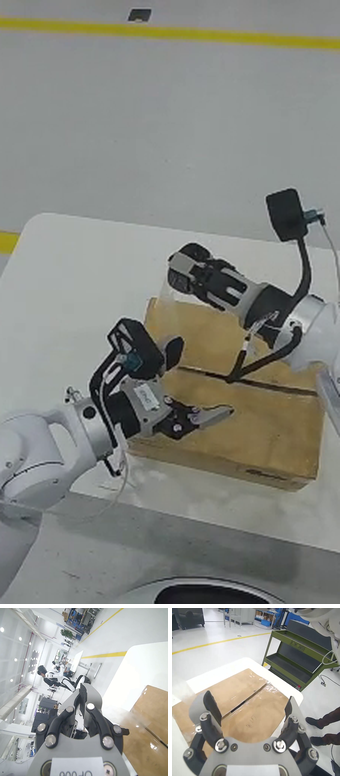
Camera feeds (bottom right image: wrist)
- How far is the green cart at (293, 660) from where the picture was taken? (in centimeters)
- roughly 121.5 centimeters
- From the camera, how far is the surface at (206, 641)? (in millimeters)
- roughly 2014 millimeters
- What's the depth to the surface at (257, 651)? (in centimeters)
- roughly 224.6 centimeters
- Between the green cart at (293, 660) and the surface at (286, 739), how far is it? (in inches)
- roughly 54.4 inches
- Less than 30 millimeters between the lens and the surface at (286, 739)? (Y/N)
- N
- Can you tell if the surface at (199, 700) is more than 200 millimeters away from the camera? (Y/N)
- N
